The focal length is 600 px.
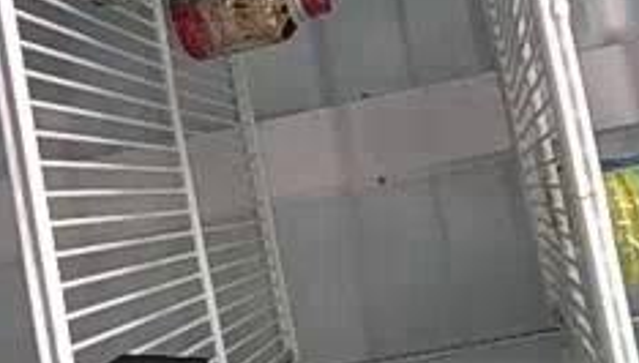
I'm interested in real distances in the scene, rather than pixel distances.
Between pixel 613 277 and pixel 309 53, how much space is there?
1.568 ft

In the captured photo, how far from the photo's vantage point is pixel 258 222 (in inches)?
25.59

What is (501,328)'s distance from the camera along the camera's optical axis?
59.8 centimetres

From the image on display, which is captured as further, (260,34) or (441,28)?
(441,28)

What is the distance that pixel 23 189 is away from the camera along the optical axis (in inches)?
13.27

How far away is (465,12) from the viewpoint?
2.040ft

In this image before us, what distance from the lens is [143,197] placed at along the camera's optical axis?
68.4cm

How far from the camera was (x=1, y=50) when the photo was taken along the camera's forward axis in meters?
0.340

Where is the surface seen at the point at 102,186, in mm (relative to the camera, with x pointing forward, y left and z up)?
(705, 233, -6)

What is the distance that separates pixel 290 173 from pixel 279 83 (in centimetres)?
10.6

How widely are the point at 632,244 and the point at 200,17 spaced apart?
37.8cm

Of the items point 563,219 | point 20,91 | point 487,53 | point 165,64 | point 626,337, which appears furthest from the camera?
point 487,53

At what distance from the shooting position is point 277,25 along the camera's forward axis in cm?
50.3

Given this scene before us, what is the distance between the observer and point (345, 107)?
636 mm

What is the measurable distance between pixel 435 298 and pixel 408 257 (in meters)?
0.053

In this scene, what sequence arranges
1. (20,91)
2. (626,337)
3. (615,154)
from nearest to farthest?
(626,337) → (20,91) → (615,154)

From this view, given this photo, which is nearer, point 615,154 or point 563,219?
point 563,219

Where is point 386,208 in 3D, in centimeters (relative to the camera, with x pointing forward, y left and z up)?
(64.3, -7.4, -3.0)

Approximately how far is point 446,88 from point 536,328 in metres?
0.264

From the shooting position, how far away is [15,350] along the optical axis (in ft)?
2.568

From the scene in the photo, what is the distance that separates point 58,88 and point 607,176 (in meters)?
0.651

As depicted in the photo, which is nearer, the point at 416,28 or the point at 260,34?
the point at 260,34

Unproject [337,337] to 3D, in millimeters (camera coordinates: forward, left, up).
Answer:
(653, -21, -169)
